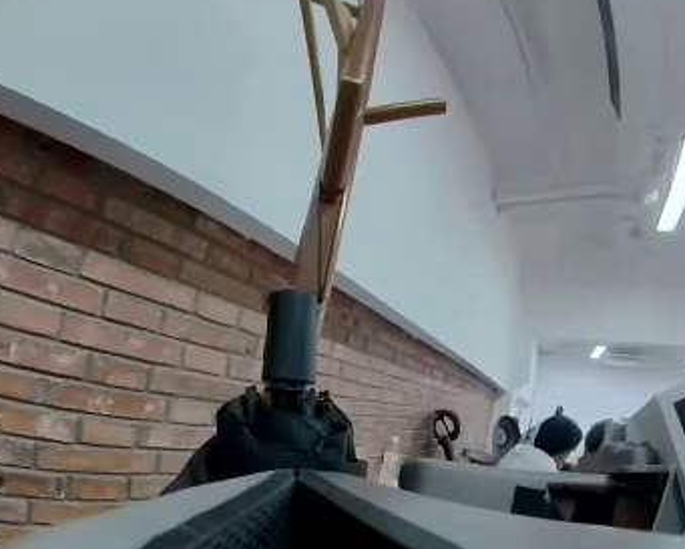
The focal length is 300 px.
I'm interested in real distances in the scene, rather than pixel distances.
point (227, 503)–point (336, 147) distance = 21.8 cm.
umbrella pixel = (272, 427)
